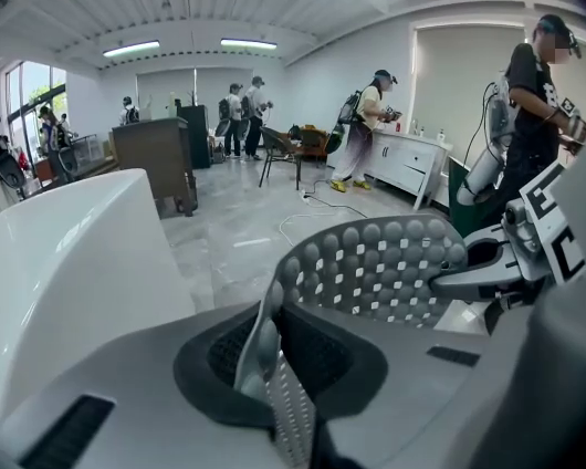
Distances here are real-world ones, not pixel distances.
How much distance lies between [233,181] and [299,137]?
95.97 inches

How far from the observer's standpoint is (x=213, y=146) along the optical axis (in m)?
2.593

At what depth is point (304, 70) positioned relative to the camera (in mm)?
2893

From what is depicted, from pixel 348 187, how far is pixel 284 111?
3508mm

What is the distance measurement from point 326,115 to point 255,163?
1.850 m

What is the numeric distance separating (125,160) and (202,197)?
79.5 centimetres

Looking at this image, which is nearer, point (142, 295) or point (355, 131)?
point (142, 295)

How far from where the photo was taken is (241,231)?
1.085m

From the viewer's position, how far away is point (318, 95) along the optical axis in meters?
2.917

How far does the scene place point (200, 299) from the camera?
0.649 metres

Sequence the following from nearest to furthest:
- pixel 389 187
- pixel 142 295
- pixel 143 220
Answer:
1. pixel 142 295
2. pixel 143 220
3. pixel 389 187

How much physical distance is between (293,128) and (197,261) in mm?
3955

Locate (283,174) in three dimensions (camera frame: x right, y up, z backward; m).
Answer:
(-0.127, 0.872, -2.302)

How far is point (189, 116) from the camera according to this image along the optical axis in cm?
183.1

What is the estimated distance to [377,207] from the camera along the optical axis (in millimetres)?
1632

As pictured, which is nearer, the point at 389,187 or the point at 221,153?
the point at 389,187

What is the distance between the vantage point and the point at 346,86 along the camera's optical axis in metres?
2.330

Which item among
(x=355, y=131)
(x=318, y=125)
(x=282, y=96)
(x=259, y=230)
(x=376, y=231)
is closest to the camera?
(x=376, y=231)

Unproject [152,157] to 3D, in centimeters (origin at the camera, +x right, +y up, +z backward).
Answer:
(-91.5, 49.1, -79.1)

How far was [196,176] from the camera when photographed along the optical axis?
1.981 m

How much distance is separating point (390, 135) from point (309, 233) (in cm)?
167.1

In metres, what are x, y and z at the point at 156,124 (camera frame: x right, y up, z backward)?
(-0.840, 0.676, -0.698)

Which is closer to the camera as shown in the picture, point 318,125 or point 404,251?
point 404,251
